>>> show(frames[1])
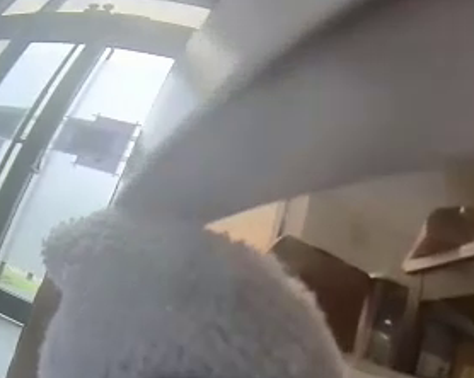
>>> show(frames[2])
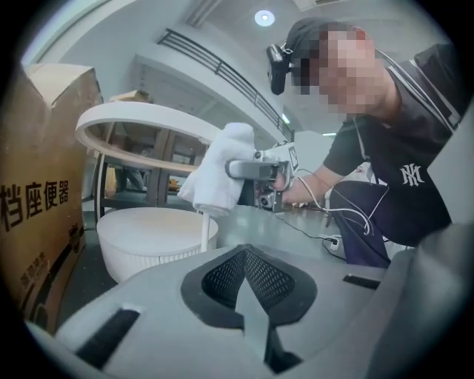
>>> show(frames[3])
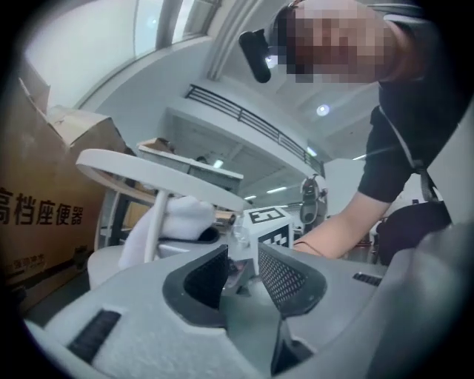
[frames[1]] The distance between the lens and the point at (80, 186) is 1.54m.
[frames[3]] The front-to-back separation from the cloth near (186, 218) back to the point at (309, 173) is 3.28m.
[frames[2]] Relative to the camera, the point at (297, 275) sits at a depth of 0.06m.
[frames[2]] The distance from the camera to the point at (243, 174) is 0.17m.
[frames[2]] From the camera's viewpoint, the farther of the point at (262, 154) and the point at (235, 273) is the point at (262, 154).
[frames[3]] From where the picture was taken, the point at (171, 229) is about 0.13m away.
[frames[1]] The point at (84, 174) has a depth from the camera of 1.58m.
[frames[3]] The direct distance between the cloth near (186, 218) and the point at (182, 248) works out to 0.04m.
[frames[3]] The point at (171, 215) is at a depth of 0.13m.
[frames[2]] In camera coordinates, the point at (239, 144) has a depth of 0.18m.
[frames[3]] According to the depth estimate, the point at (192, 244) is 0.14m from the camera.
